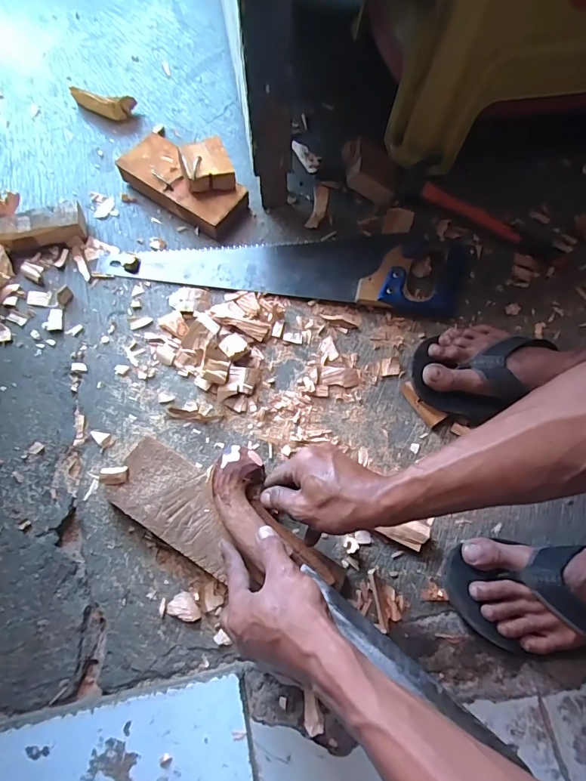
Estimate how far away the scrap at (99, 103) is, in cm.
67.6
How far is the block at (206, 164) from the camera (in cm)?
59.4
